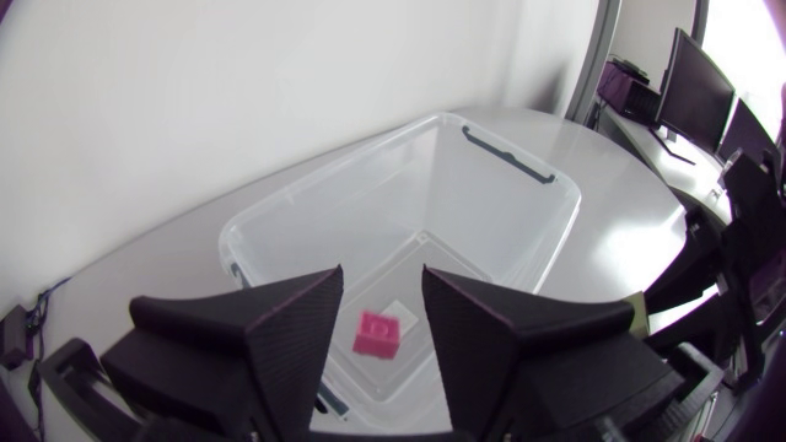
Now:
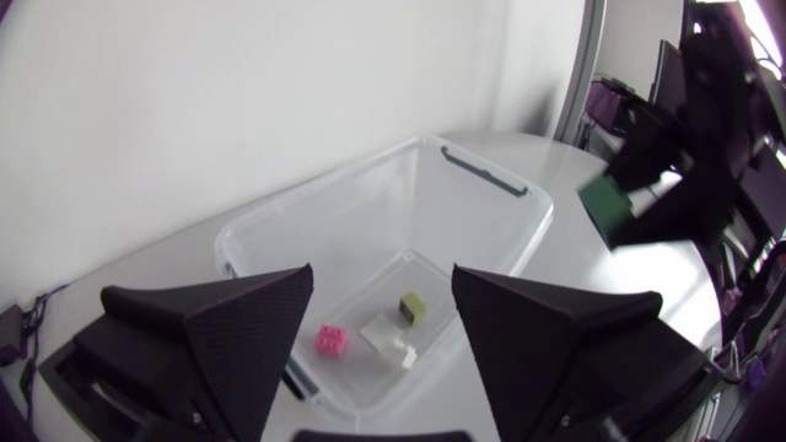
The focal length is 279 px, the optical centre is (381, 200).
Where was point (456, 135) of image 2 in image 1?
[468, 111]
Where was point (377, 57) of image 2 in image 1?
[388, 28]
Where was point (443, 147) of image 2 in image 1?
[465, 127]
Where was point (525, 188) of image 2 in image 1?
[551, 175]
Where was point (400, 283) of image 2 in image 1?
[415, 267]
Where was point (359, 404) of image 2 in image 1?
[373, 397]
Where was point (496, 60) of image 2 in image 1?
[510, 35]
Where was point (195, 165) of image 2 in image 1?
[196, 145]
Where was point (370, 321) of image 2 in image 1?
[385, 308]
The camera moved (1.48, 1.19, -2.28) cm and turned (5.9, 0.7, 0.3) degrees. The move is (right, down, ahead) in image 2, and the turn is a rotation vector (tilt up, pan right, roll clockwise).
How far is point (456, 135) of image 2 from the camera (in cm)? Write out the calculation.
Match in image 1: (468, 111)
Lens distortion: small
Corrected for the turn = (468, 111) rotated by (-5.9, -0.7, -0.3) degrees = (462, 142)
Parallax in y = 142 − 135 = 7 px, too small to triangulate
Depth ≈ 77.7 cm
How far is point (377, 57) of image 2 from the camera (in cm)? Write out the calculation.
Match in image 1: (388, 28)
Lens distortion: too large to triangulate
Depth ≈ 51.7 cm
